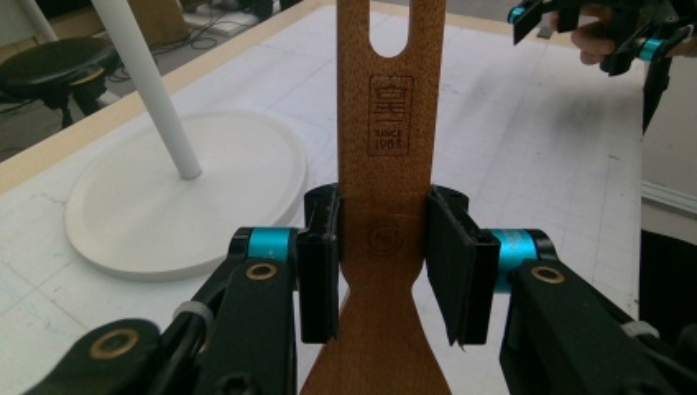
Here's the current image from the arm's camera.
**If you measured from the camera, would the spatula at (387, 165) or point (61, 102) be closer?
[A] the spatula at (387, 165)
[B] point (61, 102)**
[A] the spatula at (387, 165)

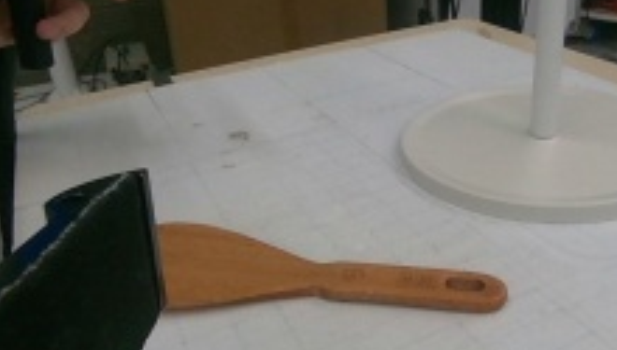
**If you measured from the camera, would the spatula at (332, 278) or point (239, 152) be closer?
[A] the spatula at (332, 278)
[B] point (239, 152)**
[A] the spatula at (332, 278)

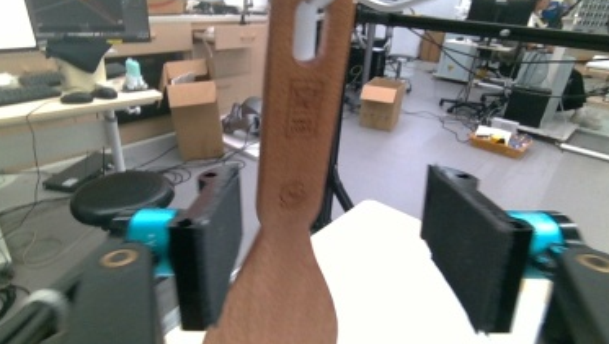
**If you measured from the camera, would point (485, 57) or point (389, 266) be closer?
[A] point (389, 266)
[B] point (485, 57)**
[A] point (389, 266)

